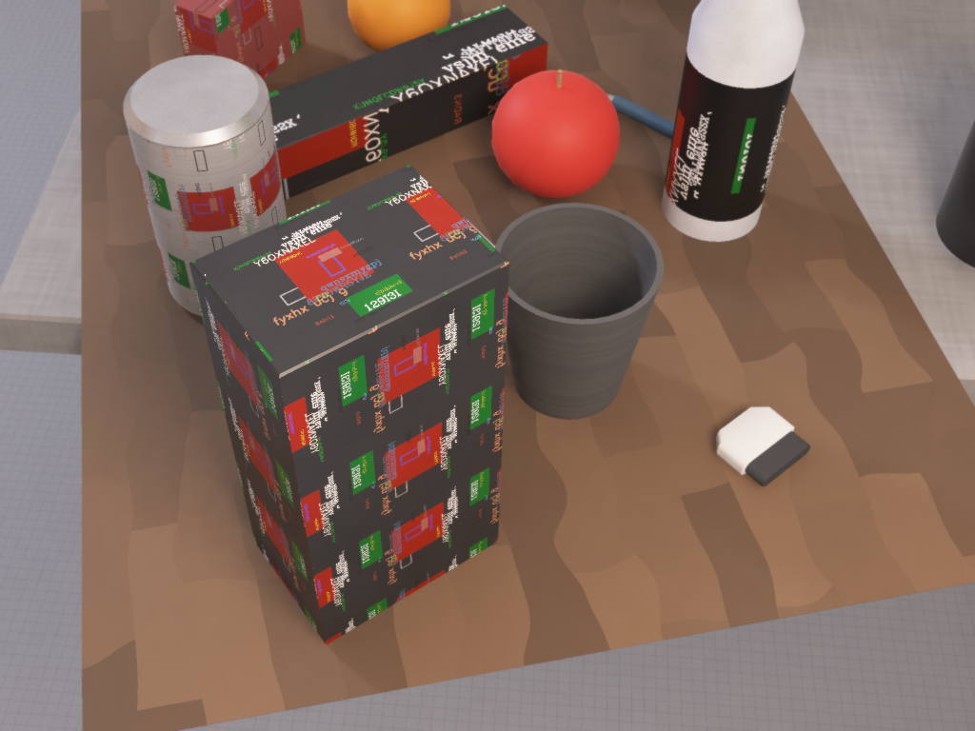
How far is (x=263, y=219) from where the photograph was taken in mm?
606

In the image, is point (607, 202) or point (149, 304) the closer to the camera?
point (149, 304)

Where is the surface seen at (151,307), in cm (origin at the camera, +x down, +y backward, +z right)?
(-3.0, -65.2, -17.5)

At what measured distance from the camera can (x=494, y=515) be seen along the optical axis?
0.54m

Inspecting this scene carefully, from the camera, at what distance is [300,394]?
0.41 metres

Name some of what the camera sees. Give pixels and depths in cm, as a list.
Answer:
- can (204, 160): 56.2 cm

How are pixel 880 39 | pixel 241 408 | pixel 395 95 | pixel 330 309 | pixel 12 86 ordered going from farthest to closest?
pixel 12 86 > pixel 880 39 > pixel 395 95 > pixel 241 408 > pixel 330 309

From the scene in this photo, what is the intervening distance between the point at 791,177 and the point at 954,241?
0.10 metres

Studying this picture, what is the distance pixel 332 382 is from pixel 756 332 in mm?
304

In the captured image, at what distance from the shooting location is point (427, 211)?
44.2 cm

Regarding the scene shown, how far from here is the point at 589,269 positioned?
23.96 inches

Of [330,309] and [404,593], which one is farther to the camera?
[404,593]

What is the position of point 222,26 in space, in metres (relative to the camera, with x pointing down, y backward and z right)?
(-0.194, -0.717, -0.152)

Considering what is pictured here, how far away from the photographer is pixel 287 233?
0.43m

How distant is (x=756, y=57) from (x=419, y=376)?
0.873 ft

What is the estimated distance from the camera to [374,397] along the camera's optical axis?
431 mm

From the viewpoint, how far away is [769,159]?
2.162ft

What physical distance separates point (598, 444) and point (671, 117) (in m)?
0.25
